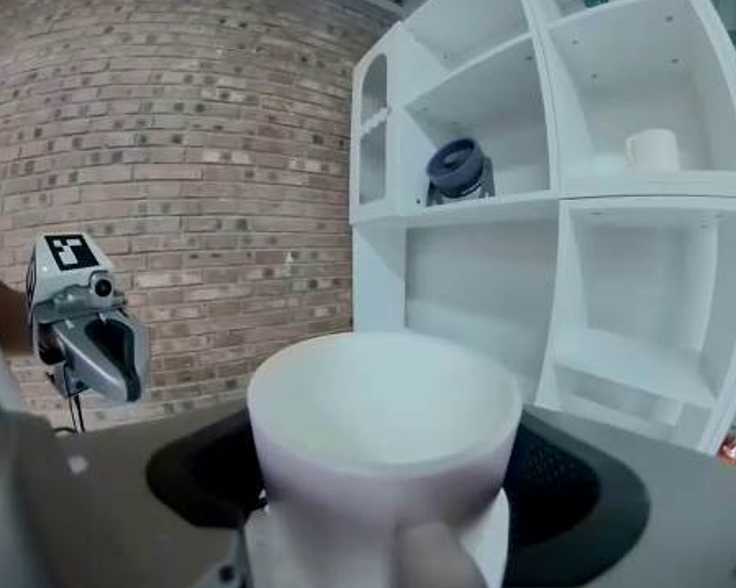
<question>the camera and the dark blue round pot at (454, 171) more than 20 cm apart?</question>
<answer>Yes</answer>
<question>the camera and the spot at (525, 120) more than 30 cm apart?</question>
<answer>Yes</answer>
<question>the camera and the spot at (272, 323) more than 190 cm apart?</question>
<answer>No</answer>
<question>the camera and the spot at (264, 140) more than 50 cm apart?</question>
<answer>Yes</answer>
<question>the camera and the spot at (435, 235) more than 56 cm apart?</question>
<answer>Yes</answer>
